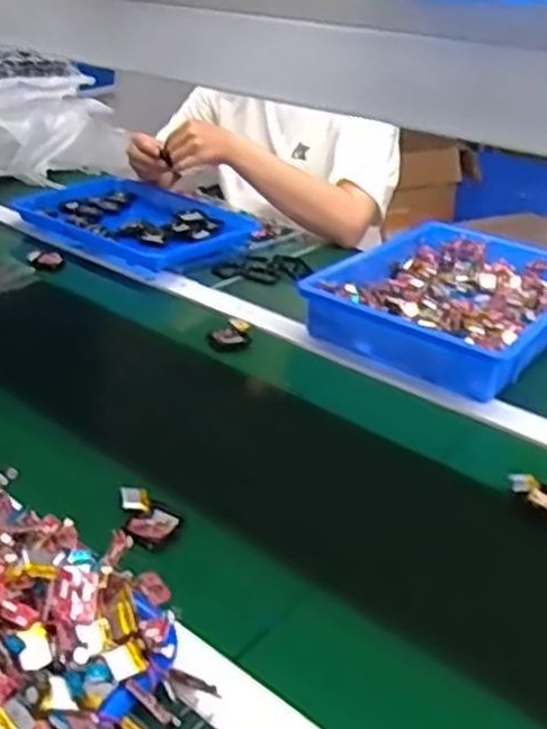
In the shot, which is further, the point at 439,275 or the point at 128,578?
the point at 439,275

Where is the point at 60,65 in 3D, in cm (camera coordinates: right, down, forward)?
(-36.4, -51.4, 129.7)

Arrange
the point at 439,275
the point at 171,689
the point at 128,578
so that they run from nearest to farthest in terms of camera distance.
the point at 171,689 → the point at 128,578 → the point at 439,275

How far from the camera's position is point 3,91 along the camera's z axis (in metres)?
1.20

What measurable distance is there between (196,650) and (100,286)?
63.9 centimetres

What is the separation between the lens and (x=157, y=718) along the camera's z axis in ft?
1.56

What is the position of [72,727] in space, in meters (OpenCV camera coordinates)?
(-0.108, 0.189, 0.453)

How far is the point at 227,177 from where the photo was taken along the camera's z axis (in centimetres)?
137.8

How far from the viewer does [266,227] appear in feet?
3.89

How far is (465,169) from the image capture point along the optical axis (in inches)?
105.87

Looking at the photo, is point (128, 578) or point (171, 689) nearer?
point (171, 689)

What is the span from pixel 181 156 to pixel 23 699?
845 mm

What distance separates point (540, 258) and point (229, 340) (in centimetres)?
43.4

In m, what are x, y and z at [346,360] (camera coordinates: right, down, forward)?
(0.078, -0.009, 0.916)

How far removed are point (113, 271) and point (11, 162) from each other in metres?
0.36

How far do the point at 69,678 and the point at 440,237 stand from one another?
0.83 m

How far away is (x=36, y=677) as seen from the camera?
45.9 centimetres

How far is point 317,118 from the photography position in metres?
1.24

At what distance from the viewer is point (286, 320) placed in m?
0.97

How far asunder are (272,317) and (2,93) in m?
0.61

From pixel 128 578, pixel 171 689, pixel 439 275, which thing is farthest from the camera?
pixel 439 275

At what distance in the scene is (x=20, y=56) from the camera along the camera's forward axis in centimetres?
128.6

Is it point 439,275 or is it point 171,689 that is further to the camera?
point 439,275
